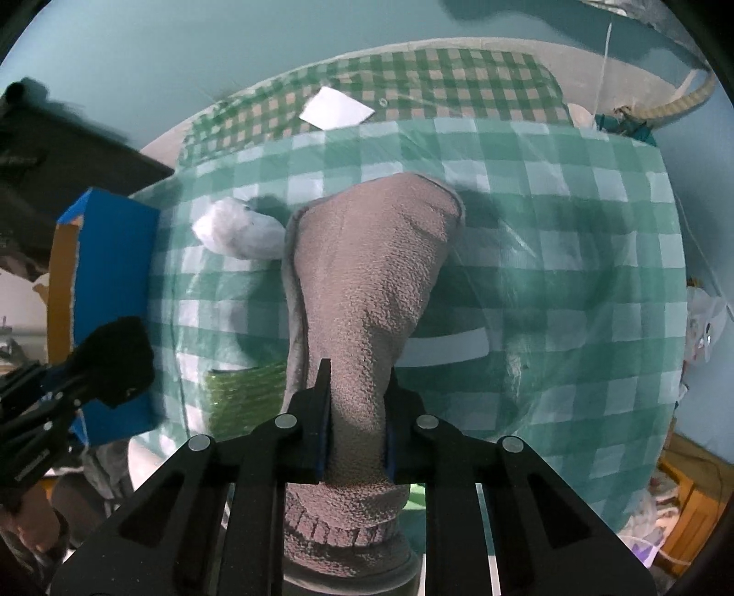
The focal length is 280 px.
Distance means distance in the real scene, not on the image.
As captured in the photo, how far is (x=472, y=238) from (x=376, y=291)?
0.121 meters

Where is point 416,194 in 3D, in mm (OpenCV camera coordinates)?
(31, -51, 133)

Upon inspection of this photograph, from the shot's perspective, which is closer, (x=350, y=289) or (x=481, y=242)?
(x=350, y=289)

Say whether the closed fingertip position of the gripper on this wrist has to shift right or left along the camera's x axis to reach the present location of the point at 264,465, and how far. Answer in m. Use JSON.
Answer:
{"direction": "left", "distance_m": 0.024}

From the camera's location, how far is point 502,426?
0.176 m

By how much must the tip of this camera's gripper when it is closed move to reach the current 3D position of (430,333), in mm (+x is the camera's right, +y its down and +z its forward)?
(53, -9, 70)

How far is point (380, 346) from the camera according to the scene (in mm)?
104

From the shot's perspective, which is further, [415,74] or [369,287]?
[415,74]

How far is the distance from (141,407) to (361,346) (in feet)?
1.193

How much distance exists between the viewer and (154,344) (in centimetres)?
29.1

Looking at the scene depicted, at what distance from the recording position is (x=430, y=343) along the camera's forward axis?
191 millimetres

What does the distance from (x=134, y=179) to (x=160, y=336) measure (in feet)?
3.438

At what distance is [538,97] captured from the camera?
449 millimetres

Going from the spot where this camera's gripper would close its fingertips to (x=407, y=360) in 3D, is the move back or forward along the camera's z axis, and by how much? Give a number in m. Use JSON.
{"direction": "forward", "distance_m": 0.068}

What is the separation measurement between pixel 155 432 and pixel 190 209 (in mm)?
303

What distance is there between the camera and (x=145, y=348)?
15.5 centimetres

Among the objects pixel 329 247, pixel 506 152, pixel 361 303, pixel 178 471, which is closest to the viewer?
pixel 178 471

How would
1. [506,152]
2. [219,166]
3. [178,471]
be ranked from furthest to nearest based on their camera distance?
[219,166], [506,152], [178,471]

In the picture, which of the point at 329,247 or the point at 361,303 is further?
the point at 329,247

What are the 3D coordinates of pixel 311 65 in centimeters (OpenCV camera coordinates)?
(-12.5, -66.2, 60.3)

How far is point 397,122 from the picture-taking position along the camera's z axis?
21.7cm

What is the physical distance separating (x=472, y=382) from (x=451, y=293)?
0.067 m

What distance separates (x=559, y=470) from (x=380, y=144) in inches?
12.59

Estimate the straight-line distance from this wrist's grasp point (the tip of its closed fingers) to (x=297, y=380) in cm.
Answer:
3.6

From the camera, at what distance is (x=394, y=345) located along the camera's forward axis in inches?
4.27

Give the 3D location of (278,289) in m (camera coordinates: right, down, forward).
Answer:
(-0.067, -0.007, 0.239)

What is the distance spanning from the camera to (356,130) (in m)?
0.229
